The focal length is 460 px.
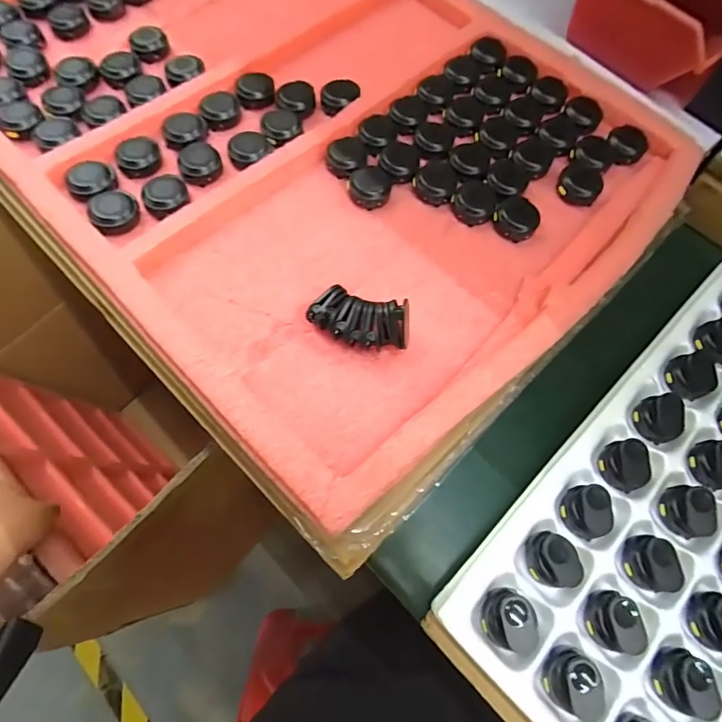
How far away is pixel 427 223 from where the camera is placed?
0.32 m

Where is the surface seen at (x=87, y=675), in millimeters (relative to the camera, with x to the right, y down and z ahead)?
(-519, 597, 874)

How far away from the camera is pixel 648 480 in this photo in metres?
0.30

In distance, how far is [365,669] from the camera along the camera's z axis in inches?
15.26

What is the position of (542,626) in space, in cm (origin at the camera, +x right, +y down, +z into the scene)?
(10.4, 15.2, 26.4)

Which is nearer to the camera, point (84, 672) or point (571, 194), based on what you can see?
point (571, 194)

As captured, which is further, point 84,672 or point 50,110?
point 84,672

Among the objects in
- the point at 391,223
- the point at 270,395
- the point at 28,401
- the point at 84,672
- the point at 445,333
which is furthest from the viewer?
the point at 84,672

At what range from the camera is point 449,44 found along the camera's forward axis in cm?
37.4

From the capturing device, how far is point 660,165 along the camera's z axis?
13.37 inches

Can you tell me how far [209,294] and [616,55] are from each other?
0.36 meters

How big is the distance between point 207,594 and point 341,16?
3.295 feet

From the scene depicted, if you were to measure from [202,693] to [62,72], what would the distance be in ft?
3.39

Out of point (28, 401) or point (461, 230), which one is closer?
point (461, 230)

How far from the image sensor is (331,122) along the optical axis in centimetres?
33.0

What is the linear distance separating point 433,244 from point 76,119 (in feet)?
0.87

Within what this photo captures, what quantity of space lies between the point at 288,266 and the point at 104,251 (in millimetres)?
108

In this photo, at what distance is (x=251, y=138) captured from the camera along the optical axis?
324 mm

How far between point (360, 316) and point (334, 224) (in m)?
0.09

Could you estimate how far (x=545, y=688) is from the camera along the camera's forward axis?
25.6 cm

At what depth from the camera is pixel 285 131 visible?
33.5 cm

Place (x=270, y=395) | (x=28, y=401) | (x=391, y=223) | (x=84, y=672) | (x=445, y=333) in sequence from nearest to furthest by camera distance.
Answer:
(x=270, y=395) < (x=445, y=333) < (x=391, y=223) < (x=28, y=401) < (x=84, y=672)

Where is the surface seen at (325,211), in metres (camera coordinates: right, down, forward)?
(-0.025, -0.102, 0.315)
